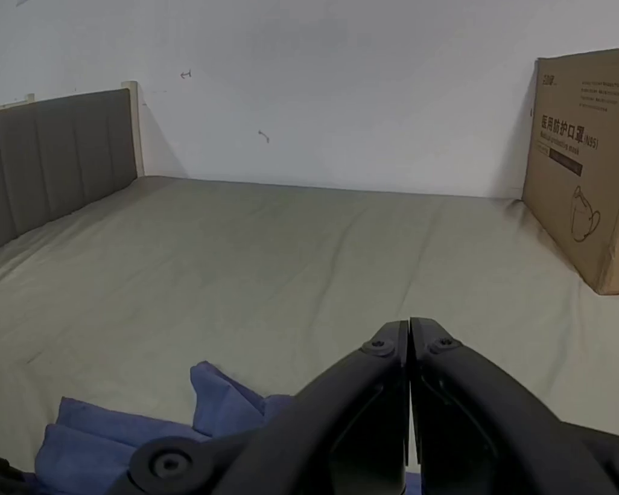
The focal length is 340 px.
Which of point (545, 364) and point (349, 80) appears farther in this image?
point (349, 80)

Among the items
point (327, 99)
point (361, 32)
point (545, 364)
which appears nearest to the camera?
point (545, 364)

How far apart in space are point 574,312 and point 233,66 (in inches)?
48.47

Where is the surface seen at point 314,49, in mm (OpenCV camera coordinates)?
(-16, -632, 999)

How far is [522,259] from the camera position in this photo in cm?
66.3

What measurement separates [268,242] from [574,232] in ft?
2.369

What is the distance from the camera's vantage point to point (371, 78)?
99.0 cm

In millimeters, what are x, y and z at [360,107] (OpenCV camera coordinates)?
(153, -452, 1044)

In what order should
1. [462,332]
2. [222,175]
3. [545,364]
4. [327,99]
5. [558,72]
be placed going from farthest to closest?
[222,175] > [327,99] > [558,72] > [462,332] > [545,364]

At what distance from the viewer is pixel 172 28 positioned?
1097 millimetres

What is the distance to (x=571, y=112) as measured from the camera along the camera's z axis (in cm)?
61.3

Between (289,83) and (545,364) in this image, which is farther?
(289,83)

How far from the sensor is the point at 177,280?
26.57 inches

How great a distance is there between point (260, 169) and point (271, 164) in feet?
0.155

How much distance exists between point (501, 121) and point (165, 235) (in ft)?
3.475

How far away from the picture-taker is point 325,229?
0.863 meters

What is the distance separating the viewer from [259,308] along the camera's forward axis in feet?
1.959

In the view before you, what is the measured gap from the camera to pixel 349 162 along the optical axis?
1.138m

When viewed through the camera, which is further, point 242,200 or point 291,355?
point 242,200

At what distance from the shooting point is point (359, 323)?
546 millimetres

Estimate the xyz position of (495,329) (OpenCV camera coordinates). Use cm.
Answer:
(28.4, 14.4, 48.7)

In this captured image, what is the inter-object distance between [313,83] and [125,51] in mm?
869

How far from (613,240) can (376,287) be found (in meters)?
0.468
